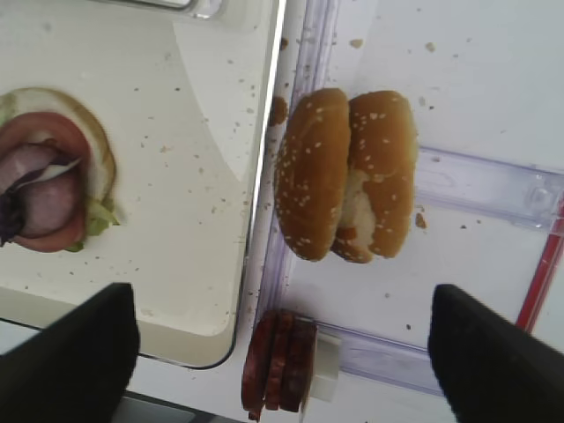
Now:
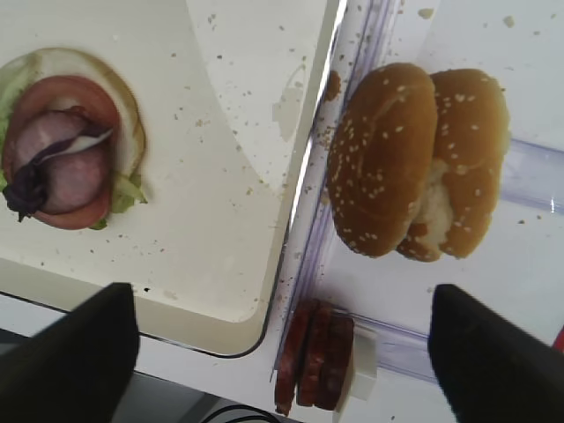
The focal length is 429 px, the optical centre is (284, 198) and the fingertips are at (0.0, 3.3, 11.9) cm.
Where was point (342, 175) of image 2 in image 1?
[280, 188]
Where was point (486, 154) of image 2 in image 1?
[398, 164]
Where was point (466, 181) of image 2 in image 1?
[383, 188]
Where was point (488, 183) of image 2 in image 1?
[403, 189]
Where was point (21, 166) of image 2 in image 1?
[0, 194]
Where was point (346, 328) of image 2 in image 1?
[308, 333]
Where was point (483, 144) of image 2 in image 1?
[395, 155]
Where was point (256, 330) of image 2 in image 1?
[226, 341]
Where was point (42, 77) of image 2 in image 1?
[17, 114]
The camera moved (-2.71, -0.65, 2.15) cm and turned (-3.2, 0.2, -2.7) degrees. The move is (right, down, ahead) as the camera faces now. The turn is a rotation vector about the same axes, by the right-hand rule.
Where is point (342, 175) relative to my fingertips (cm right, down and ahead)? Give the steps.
In image 1: (280, 188)
Lens distortion: small
With the camera's turn undone = (280, 188) rotated by (3.2, -0.2, 2.7) degrees = (280, 164)
Parallax in x = 280 − 342 = -62 px
Pixels from centre = 280 − 284 = -4 px
Depth = (focal length × move right − pixels from centre × move ahead) / parallax = (429 × (-2.71) − (-4) × 2.15) / (-62) = (-1162.59 − (-8.6)) / (-62) = -1153.99 / (-62) = 18.6 cm
Right of the camera = (x − centre x) × depth / focal length = (342 − 284) × 18.6 / 429 = 2.5 cm
Down from the camera = (y − centre y) × depth / focal length = (175 − 198) × 18.6 / 429 = -1.0 cm
From the fingertips = (right, down, depth) − fingertips = (2.5, -1.0, 18.6) − (0.0, 3.3, 11.9) = (2.5, -4.3, 6.7) cm
Between the fingers? no
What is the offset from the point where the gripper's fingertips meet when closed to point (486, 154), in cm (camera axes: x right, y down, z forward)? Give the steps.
In image 1: (398, 164)
Lens distortion: small
With the camera's turn undone = (398, 164) rotated by (3.2, -0.2, 2.7) degrees = (399, 145)
Parallax in x = 399 − 486 = -87 px
Pixels from centre = 399 − 284 = 115 px
Depth = (focal length × move right − pixels from centre × move ahead) / parallax = (429 × (-2.71) − 115 × 2.15) / (-87) = (-1162.59 − 247.25) / (-87) = -1409.84 / (-87) = 16.2 cm
Right of the camera = (x − centre x) × depth / focal length = (486 − 284) × 16.2 / 429 = 7.6 cm
Down from the camera = (y − centre y) × depth / focal length = (154 − 198) × 16.2 / 429 = -1.7 cm
From the fingertips = (right, down, depth) − fingertips = (7.6, -1.7, 16.2) − (0.0, 3.3, 11.9) = (7.6, -5.0, 4.3) cm
Between the fingers? no
